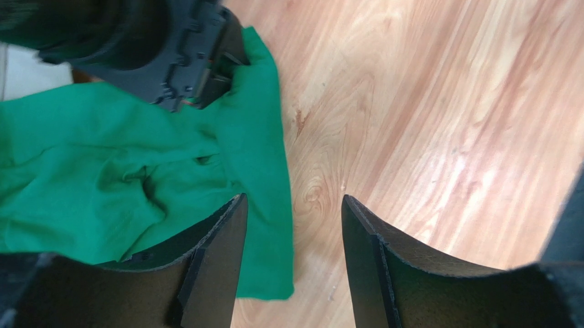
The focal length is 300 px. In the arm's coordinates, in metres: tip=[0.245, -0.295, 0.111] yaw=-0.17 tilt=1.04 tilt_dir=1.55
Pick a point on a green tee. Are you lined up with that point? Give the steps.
Green tee: at (103, 177)
Where the gripper would land, going straight down: (325, 207)
Gap right in the picture ≈ -0.198 m
Gap up in the picture ≈ 0.024 m
Picture right, in the arm's axes = (cos(yaw), sin(yaw)) = (cos(-0.17), sin(-0.17)) = (0.986, -0.169)
Picture up, in the arm's axes = (-sin(yaw), cos(yaw)) = (0.169, 0.986)
Move = gap right × picture right + gap up × picture up = -0.198 × (0.986, -0.169) + 0.024 × (0.169, 0.986) = (-0.191, 0.057) m
Target = tip + move = (0.245, -0.295) + (-0.191, 0.057) = (0.054, -0.238) m
Distance to move = √((-0.191)² + 0.057²) = 0.199 m
Lined up (within 0.02 m)? 0.199 ≥ 0.02, so no
